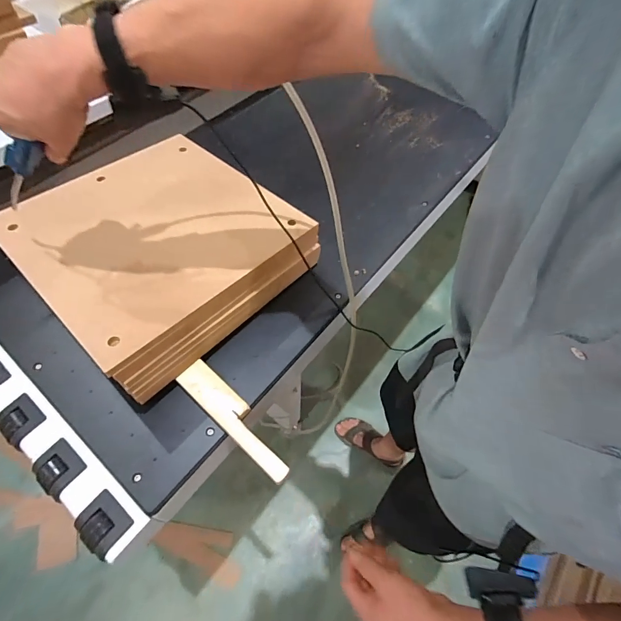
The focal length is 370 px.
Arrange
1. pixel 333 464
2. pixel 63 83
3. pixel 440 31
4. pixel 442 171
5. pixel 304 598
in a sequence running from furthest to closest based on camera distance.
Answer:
pixel 333 464 → pixel 304 598 → pixel 442 171 → pixel 63 83 → pixel 440 31

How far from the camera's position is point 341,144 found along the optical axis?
88.4 cm

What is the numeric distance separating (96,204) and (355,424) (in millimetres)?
1113

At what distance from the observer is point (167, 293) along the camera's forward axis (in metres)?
0.484

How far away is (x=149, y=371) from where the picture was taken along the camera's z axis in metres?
0.468

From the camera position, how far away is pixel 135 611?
108.4cm

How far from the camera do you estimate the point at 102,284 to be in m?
0.483

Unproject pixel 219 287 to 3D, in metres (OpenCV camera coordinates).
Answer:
(-0.126, -0.031, 0.498)

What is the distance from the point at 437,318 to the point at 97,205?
1.288m

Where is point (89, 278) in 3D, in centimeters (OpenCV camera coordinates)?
(-30.4, -4.3, 49.0)

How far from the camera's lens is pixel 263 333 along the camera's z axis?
1.958 ft

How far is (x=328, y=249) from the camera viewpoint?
82.3cm

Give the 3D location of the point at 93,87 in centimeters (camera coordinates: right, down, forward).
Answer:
(-19.5, -19.9, 32.4)

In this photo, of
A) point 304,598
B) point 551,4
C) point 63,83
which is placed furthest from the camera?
point 304,598

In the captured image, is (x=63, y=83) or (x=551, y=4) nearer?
(x=551, y=4)

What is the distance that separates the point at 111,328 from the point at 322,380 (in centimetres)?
113.0

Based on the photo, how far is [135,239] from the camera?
1.781ft

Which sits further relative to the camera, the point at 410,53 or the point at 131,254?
the point at 131,254

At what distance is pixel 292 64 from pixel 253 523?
128.4 cm

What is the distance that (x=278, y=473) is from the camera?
46.1cm

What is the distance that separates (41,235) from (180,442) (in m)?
0.368

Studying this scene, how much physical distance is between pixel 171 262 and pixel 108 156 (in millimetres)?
508

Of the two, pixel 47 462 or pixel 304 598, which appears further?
pixel 304 598
